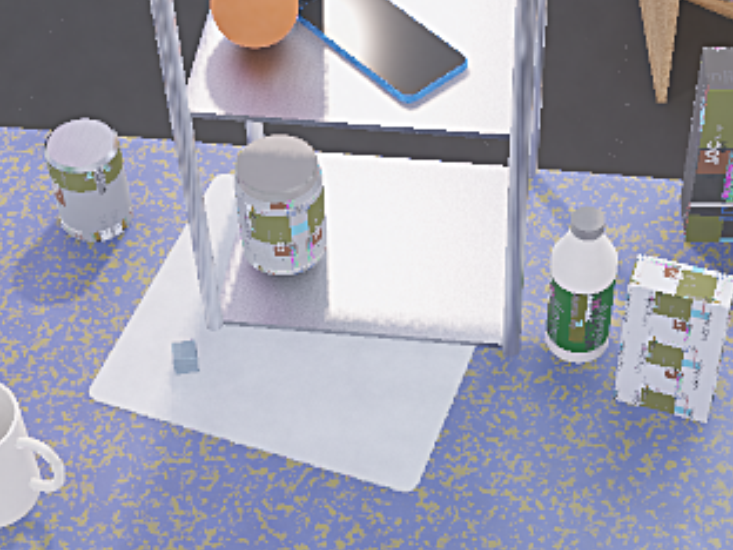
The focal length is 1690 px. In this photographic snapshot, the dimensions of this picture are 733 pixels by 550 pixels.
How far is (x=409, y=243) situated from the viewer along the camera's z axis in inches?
66.73

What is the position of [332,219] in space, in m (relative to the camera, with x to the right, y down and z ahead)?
(-0.035, -0.056, 1.719)

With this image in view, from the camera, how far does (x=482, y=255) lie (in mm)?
1681

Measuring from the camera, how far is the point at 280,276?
167.3 centimetres

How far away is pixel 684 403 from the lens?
154.0 centimetres

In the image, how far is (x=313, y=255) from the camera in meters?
1.661

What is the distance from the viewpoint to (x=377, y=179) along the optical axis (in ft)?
5.752

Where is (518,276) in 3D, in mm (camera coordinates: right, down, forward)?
(136, 1, 1517)

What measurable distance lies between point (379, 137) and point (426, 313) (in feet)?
3.655

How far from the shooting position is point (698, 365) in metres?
1.493

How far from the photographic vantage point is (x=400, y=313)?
163.7 cm

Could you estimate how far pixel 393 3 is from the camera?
1493mm

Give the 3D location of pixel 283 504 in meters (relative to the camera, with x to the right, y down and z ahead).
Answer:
(-0.074, 0.204, 1.512)
